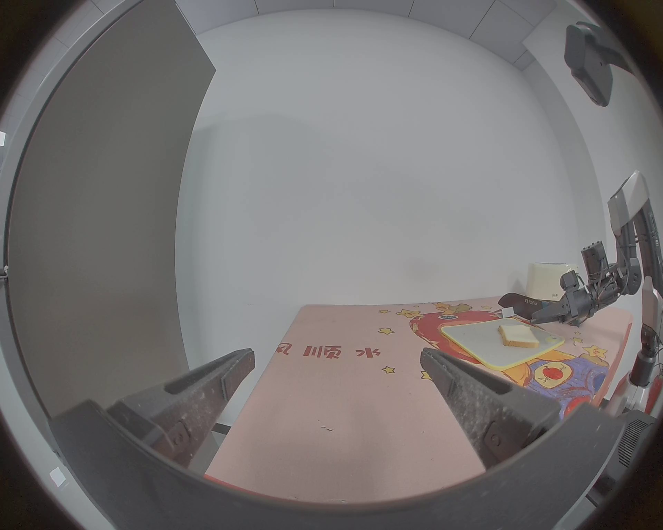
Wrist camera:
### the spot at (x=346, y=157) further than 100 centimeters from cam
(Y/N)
N

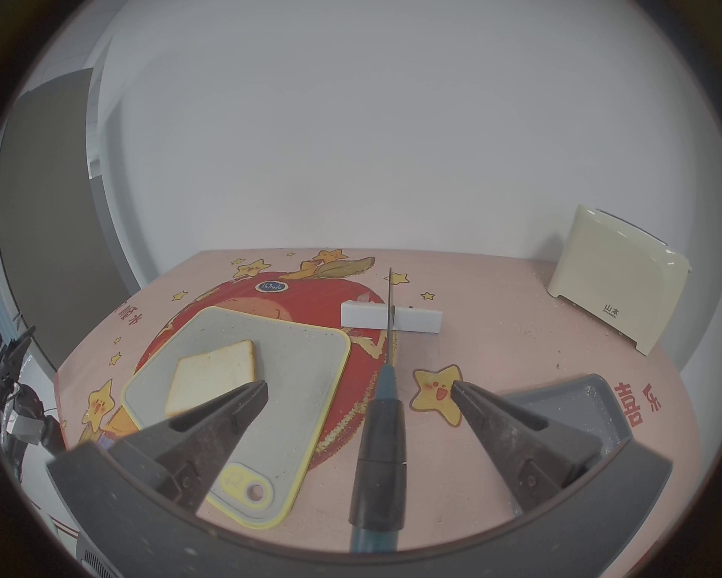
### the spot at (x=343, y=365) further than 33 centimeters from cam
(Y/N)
N

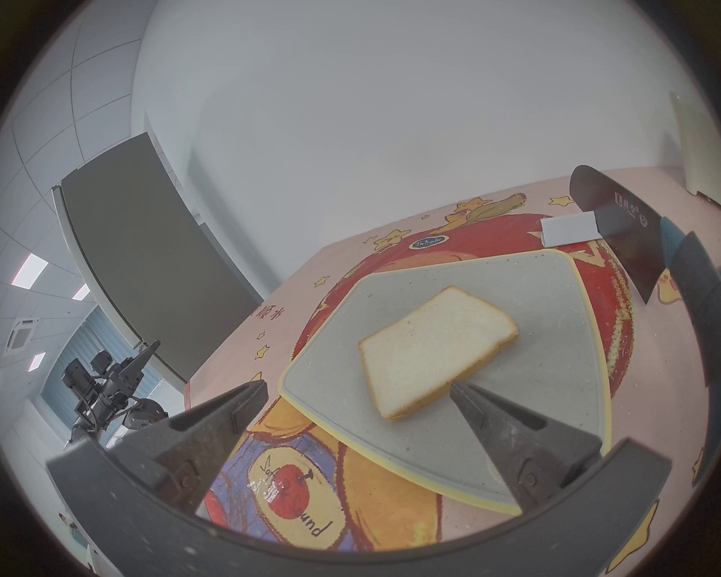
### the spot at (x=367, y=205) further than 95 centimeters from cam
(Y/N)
N

